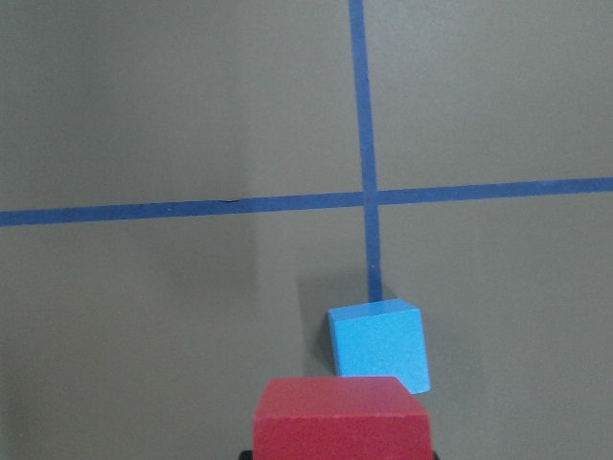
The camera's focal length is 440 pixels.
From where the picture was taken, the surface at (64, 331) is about 29.6cm away.
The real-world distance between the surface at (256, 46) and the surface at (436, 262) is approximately 19.3cm.
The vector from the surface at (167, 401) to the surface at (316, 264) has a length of 13.5cm.
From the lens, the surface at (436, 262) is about 30.7cm away.
